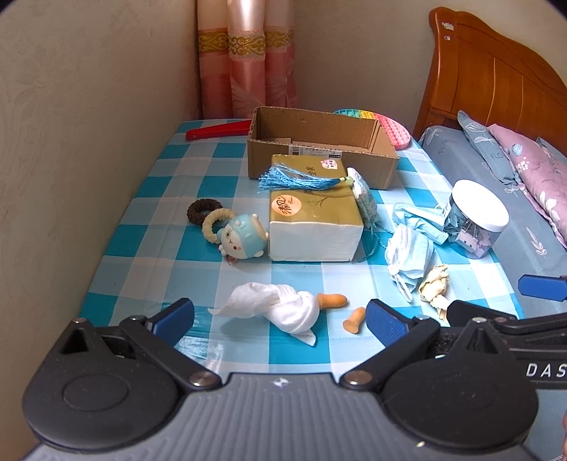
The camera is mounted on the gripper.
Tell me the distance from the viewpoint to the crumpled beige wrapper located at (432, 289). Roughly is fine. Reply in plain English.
Close to 247 mm.
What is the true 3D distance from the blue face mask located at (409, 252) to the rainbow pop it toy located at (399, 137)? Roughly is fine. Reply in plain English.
Best guess: 388 mm.
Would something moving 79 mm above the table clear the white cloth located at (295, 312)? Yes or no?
Yes
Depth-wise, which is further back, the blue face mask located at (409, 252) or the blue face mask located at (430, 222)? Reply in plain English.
The blue face mask located at (430, 222), I'd say.
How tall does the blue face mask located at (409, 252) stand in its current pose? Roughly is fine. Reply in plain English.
It stands 36 mm high.
